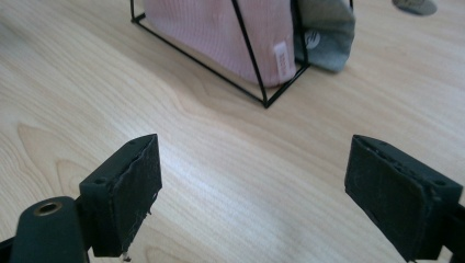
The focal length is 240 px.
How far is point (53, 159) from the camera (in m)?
0.178
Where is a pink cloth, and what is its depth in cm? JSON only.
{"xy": [199, 21], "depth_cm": 21.8}
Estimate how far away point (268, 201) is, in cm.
16.0
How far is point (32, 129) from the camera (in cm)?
19.2
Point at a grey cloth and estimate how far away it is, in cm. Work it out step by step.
Position in the image: (328, 19)
Edges: (305, 36), (353, 36)
Apparent size = 353 − 305 = 48 px
Actual size ≈ 4.0 cm
Distance = focal length × actual size / apparent size = 240 × 4.0 / 48 = 20.0 cm
